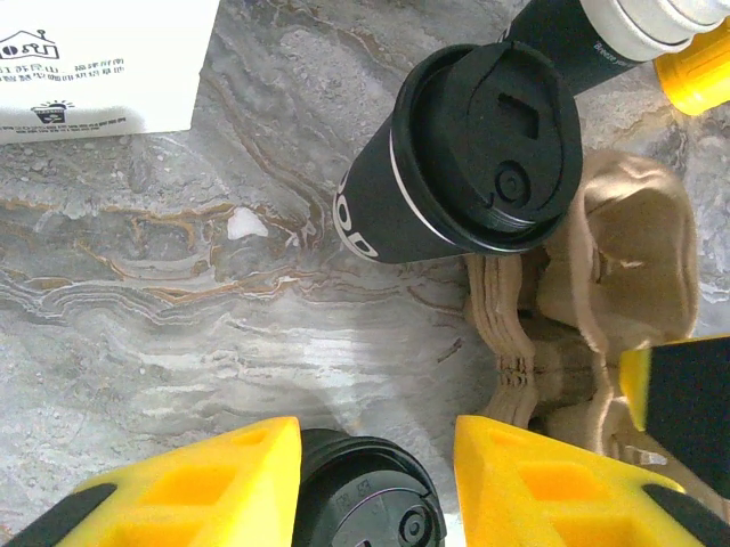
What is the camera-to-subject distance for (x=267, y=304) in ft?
0.797

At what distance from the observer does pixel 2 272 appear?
0.638ft

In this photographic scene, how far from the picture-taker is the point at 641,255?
0.264m

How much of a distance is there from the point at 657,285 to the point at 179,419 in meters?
0.269

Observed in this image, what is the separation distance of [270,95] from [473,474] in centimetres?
24.4

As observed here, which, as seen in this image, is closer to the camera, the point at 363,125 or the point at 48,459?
the point at 48,459

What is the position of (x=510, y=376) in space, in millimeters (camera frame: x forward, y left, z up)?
(259, -81, -59)

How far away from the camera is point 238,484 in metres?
0.064

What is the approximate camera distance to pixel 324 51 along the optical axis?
281 millimetres

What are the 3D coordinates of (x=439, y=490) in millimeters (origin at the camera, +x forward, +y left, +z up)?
(270, -42, -131)

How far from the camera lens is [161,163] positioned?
23.0 cm

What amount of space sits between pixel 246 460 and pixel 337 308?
0.622 feet

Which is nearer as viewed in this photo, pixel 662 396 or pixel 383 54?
pixel 662 396

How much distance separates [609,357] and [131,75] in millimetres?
256

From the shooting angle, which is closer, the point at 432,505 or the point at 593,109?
the point at 432,505

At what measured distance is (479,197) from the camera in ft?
0.520

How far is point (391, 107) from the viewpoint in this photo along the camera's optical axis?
11.68 inches
